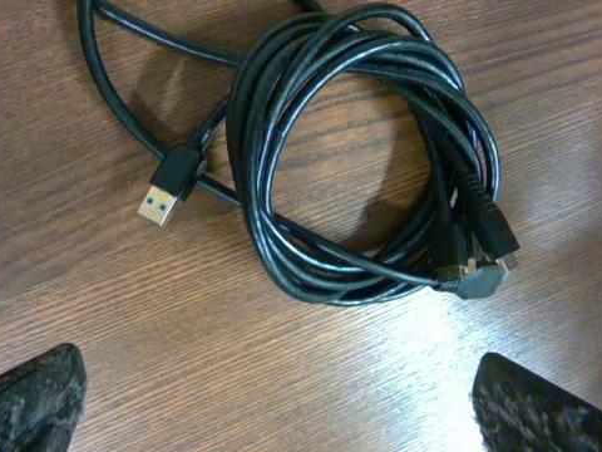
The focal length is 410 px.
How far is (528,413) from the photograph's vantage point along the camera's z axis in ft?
0.259

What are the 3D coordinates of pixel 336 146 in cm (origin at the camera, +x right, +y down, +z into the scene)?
(1.6, -3.7, 19.1)

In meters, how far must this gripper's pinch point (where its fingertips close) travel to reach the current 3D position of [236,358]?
0.100

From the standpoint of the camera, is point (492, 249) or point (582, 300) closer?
point (492, 249)

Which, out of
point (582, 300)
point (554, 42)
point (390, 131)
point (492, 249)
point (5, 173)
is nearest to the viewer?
point (5, 173)

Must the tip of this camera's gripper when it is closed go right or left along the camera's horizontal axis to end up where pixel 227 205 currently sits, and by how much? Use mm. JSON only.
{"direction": "left", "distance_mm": 29}

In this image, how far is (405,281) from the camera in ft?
0.586

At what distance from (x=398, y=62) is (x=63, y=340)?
181 mm

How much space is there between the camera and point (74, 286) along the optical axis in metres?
0.165

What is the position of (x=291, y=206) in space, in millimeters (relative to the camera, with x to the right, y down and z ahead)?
(-5, -9, 188)

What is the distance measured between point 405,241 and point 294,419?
102mm

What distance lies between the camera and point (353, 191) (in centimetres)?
19.5

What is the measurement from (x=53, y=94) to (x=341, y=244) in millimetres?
138

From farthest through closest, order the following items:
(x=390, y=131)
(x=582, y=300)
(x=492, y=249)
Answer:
(x=582, y=300)
(x=390, y=131)
(x=492, y=249)

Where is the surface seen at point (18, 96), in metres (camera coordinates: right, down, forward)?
(-0.110, -0.050, 0.153)

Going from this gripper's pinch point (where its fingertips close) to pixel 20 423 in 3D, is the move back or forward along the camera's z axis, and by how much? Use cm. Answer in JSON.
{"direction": "back", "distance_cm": 2.5}

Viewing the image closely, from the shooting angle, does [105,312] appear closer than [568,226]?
Yes

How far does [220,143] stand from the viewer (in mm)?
176

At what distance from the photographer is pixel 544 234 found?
229 millimetres

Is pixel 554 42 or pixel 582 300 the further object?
pixel 582 300

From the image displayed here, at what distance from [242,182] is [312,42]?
0.058 metres

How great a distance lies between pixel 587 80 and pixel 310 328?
0.203 meters

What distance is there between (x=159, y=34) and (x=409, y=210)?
137 millimetres

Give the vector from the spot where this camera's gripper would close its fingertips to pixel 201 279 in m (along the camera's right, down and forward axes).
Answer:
(-0.040, -0.010, 0.084)

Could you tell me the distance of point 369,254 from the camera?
201 millimetres

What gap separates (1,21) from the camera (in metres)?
0.150

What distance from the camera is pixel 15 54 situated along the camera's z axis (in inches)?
5.98
